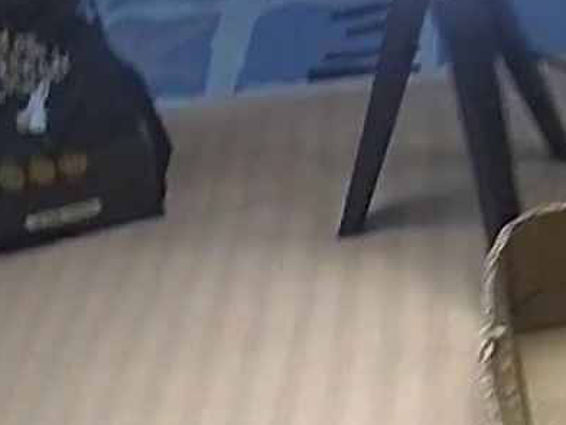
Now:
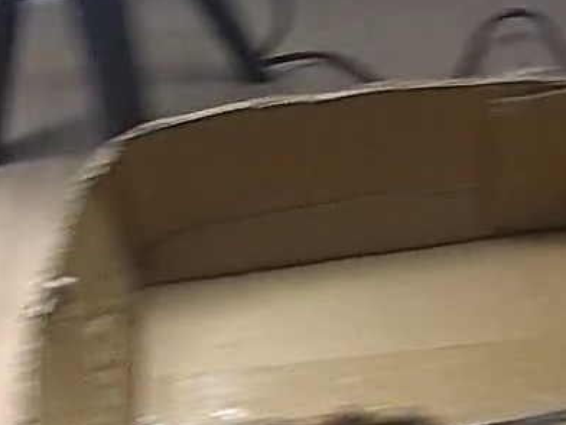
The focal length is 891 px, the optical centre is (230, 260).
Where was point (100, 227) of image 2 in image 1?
[501, 291]
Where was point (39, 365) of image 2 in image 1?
[492, 393]
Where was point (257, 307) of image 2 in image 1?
out of view
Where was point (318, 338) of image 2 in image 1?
out of view
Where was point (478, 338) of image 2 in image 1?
out of view
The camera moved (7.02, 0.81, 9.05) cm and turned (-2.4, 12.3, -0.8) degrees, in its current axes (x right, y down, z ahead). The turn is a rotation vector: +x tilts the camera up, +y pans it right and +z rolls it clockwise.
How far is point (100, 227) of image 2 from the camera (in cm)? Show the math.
In image 1: (501, 291)
Lens distortion: too large to triangulate
Depth: about 26.1 cm
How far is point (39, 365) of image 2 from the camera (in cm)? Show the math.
In image 1: (492, 393)
Lens distortion: too large to triangulate
Depth: about 20.7 cm
